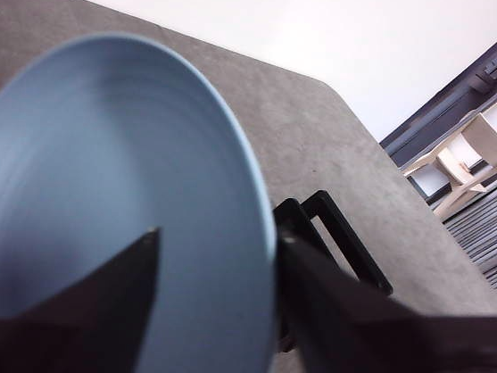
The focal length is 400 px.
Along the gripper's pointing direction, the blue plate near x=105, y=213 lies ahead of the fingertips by 6.4 cm.
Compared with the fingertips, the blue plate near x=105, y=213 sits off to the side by 5.6 cm left.
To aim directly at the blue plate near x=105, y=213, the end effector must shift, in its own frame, down.
